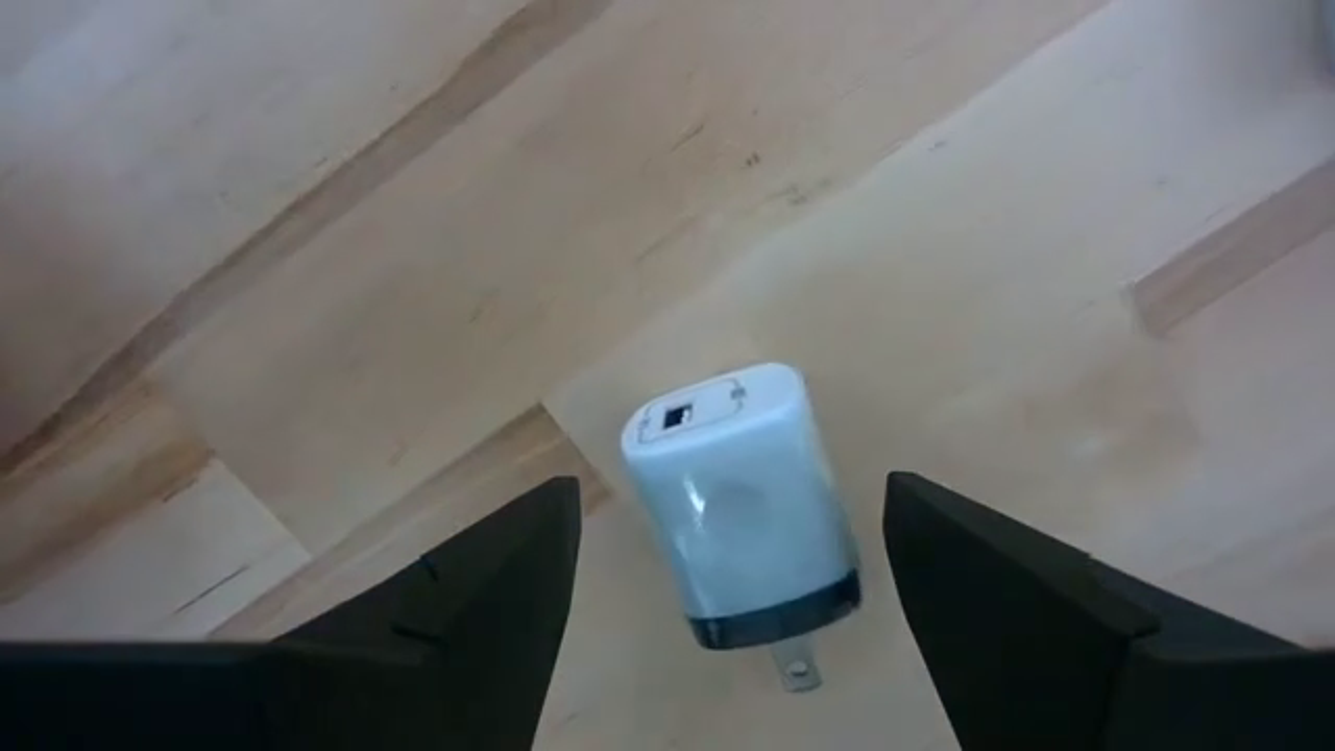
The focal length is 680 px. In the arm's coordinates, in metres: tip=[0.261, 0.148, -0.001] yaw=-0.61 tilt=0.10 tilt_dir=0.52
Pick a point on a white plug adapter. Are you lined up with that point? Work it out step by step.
White plug adapter: at (745, 507)
Spot straight below the gripper: (735, 499)
Gap right in the picture: about 0.000 m
Gap up in the picture: about 0.006 m
Picture right, in the arm's axes = (cos(yaw), sin(yaw)) = (cos(-0.61), sin(-0.61)) = (0.820, -0.573)
Picture up, in the arm's axes = (-sin(yaw), cos(yaw)) = (0.573, 0.820)
Move = gap right * picture right + gap up * picture up = 0.000 * (0.820, -0.573) + 0.006 * (0.573, 0.820) = (0.003, 0.005) m
New position = tip + move = (0.261, 0.148) + (0.003, 0.005) = (0.264, 0.153) m
Distance to move = sqrt(0.003^2 + 0.005^2) = 0.006 m
Lined up (within 0.02 m)? 0.006 < 0.02, so yes
